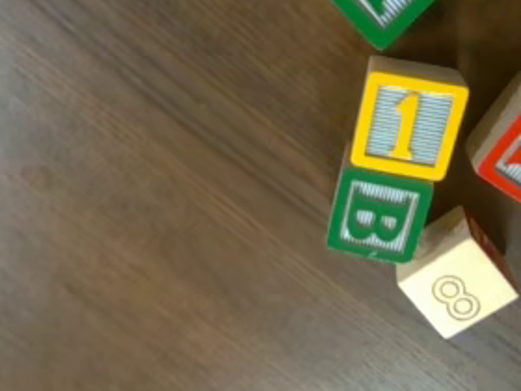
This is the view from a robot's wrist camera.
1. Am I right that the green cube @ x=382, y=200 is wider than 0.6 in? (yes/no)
yes
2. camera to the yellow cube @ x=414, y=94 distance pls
Somewhere near 17.9 cm.
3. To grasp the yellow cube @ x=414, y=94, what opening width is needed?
I'd say 3.0 cm.
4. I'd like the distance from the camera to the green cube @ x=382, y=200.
Somewhere near 19.6 cm.
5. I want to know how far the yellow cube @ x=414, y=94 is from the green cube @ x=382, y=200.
Approximately 3.5 cm.
